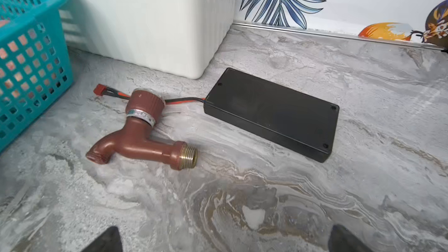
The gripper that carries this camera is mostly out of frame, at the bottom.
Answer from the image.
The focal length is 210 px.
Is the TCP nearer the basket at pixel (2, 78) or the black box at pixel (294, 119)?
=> closer: the black box
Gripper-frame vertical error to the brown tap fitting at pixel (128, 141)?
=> 0.027 m down
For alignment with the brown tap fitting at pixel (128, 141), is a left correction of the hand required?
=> Yes
